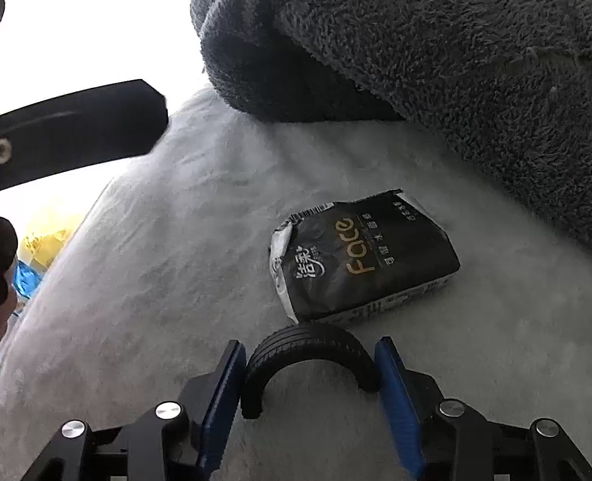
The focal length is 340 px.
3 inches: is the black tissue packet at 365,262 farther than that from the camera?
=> Yes
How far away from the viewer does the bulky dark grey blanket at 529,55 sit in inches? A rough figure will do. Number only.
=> 4
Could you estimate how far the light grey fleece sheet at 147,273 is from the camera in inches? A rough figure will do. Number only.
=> 7
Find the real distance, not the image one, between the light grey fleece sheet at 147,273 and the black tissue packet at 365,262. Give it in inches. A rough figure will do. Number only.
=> 5
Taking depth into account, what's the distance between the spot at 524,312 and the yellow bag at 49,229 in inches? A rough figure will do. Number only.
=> 46
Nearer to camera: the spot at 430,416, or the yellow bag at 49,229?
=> spot at 430,416
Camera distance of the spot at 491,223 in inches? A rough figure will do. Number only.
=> 6
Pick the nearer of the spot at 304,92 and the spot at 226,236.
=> spot at 226,236
